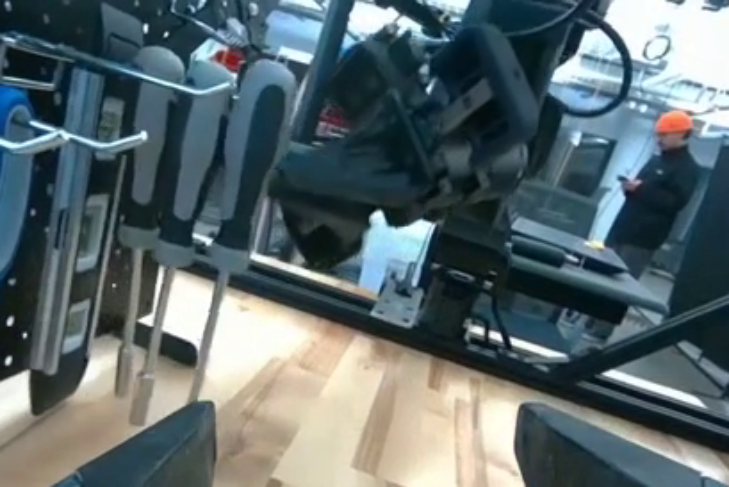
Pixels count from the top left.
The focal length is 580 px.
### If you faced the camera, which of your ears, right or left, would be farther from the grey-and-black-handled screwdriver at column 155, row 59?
left

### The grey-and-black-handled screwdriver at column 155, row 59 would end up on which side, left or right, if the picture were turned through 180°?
right

